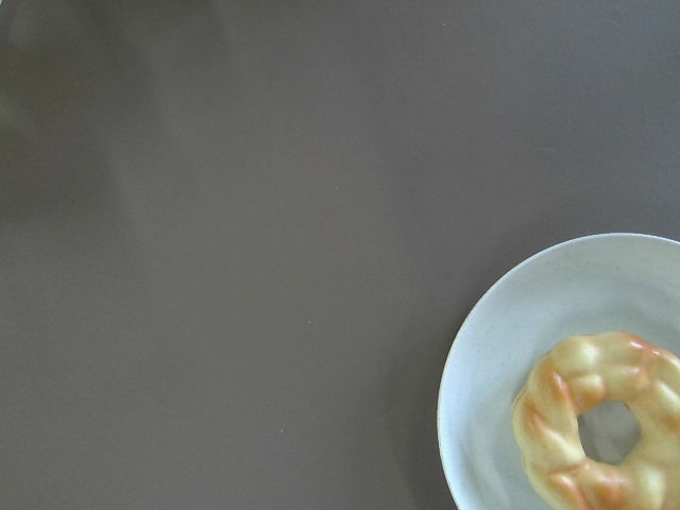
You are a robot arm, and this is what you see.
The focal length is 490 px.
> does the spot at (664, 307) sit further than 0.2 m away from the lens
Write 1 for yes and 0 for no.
1
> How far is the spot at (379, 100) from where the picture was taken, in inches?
12.3 in or so.
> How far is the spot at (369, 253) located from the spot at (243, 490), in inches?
Around 6.3 in, point to point.
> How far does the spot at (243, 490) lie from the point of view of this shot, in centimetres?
Around 29.3 cm.
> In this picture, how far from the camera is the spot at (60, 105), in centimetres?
About 32.5 cm.
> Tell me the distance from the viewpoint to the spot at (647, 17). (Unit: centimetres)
About 31.0 cm.
